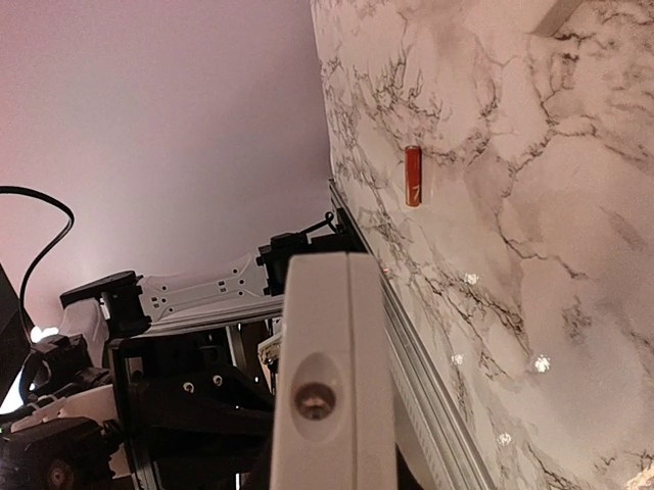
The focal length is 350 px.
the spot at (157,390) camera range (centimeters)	13.7
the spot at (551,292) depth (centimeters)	11.5
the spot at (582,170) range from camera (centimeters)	8.8
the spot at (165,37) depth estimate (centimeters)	53.4
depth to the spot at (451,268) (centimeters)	21.1
